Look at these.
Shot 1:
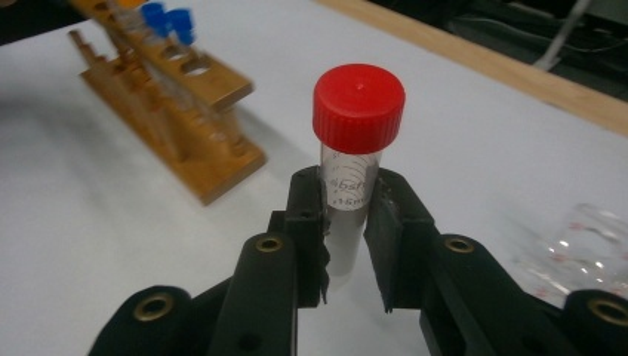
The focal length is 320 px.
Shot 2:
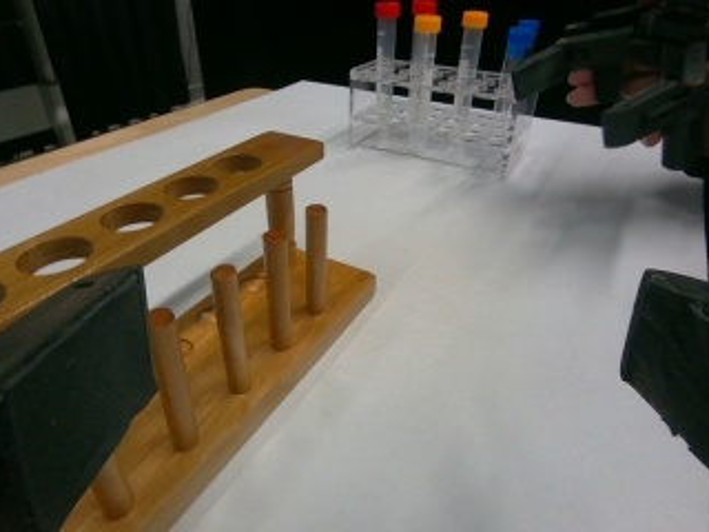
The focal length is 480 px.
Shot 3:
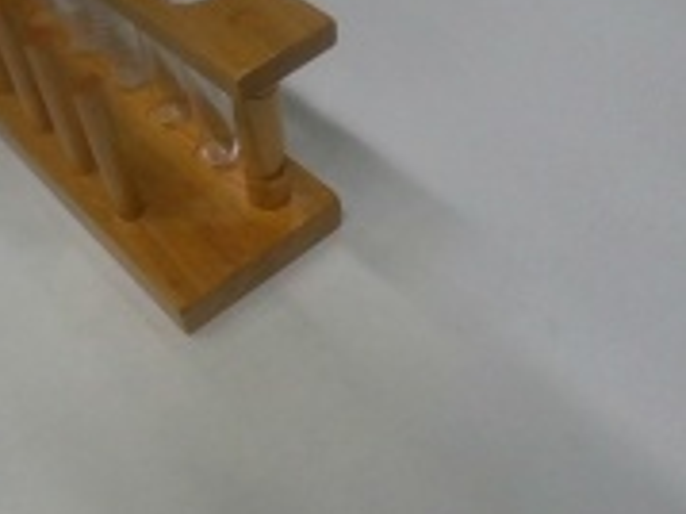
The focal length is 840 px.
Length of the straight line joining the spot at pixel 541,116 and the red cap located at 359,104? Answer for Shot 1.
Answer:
~34.9 cm.
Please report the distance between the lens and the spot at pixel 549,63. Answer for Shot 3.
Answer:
~34.4 cm.
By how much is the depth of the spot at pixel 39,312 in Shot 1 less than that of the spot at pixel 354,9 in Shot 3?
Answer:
16.0 cm.
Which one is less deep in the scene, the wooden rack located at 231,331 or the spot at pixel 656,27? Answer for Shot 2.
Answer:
The wooden rack located at 231,331.
